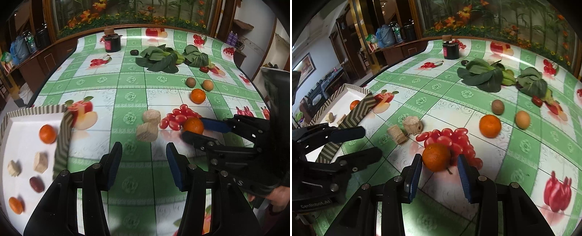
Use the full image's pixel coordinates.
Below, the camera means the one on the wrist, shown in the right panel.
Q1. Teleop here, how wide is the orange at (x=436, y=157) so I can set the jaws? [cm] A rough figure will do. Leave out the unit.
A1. 3

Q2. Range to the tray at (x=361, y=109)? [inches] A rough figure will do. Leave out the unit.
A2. 8

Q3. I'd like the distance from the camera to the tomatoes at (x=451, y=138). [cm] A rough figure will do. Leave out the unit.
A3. 15

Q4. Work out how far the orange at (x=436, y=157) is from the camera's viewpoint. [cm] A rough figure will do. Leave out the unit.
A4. 11

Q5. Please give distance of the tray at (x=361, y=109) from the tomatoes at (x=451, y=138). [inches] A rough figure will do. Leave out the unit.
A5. 8

